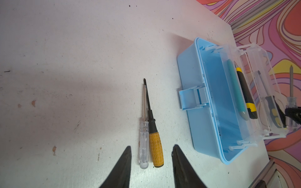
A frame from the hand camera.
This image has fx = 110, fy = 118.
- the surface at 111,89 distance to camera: 19.4 centimeters.
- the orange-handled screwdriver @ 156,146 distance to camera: 19.3 centimeters.
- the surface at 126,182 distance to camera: 7.9 centimeters.
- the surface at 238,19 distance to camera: 63.7 centimeters.
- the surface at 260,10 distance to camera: 57.3 centimeters.
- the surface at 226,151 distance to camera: 24.3 centimeters.
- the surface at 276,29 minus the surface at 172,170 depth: 30.6 centimeters.
